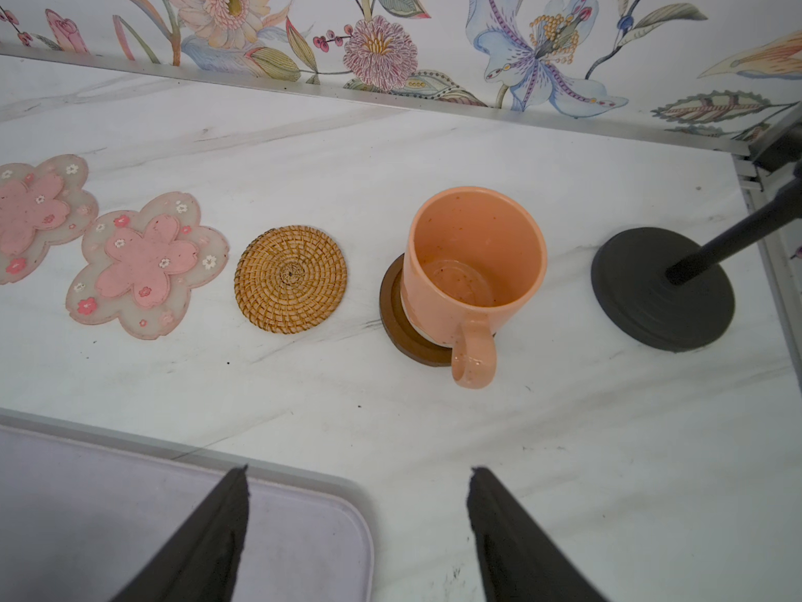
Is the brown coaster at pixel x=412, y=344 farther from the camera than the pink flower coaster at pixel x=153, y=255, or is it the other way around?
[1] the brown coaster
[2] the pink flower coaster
2
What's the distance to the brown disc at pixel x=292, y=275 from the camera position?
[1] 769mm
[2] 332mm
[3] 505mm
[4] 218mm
2
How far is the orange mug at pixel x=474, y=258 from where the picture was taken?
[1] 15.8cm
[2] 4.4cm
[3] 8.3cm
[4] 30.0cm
4
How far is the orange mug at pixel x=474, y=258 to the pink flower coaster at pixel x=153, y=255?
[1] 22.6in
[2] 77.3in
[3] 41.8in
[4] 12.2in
4
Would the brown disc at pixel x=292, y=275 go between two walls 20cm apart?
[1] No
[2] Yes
2
